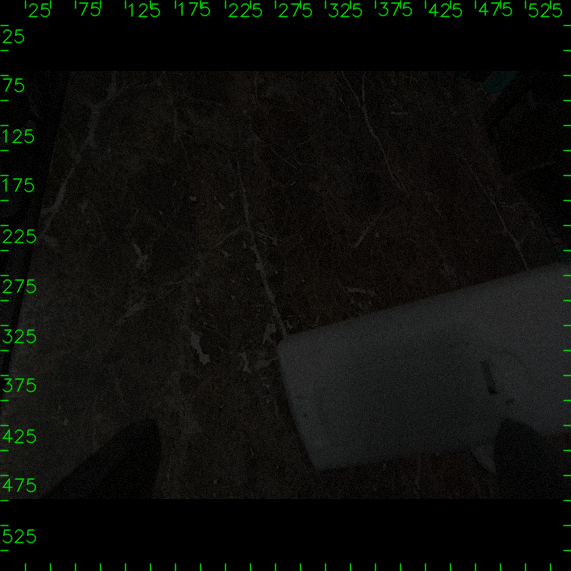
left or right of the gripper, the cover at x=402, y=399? right
